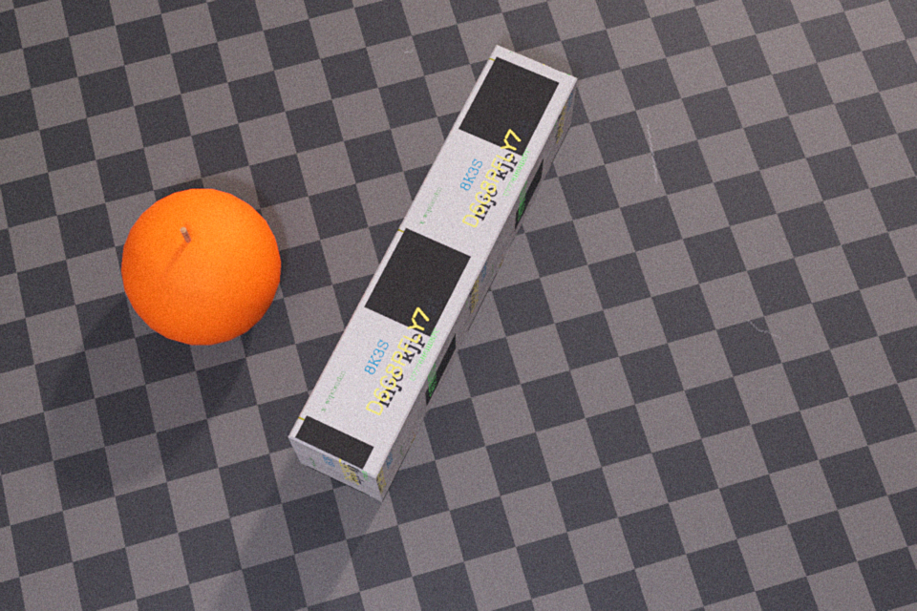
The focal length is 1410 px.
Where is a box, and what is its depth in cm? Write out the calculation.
Pixel: (435, 275)
Edge pixels: (331, 476), (538, 63)
Size in pixels = √((538 - 331)² + (476 - 63)²) = 462 px
Actual size ≈ 19.2 cm
Distance = focal length × actual size / size in pixels = 1410 × 19.2 / 462 = 58.6 cm
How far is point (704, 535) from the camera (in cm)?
57.2
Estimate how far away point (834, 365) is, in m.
0.596
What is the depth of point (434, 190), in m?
0.574
